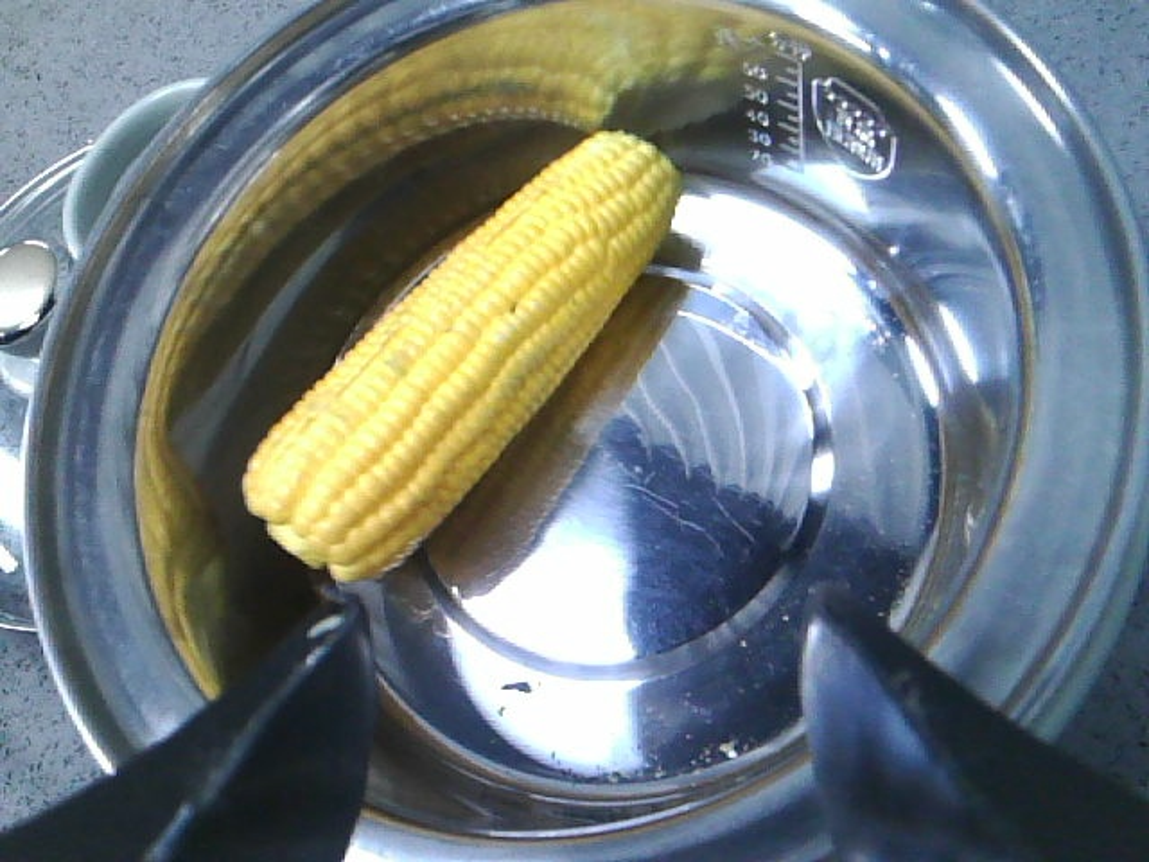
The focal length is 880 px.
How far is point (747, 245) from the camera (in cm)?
27.7
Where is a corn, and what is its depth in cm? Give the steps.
Location: (377, 453)
Opposite edges: (286, 548), (659, 155)
Apparent size = sqrt((659 - 286)**2 + (548 - 155)**2) = 542 px
Actual size ~ 15.2 cm
Depth = focal length * actual size / apparent size = 880 * 15.2 / 542 = 24.7 cm
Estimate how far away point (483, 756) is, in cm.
24.5
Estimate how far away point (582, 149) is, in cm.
25.8
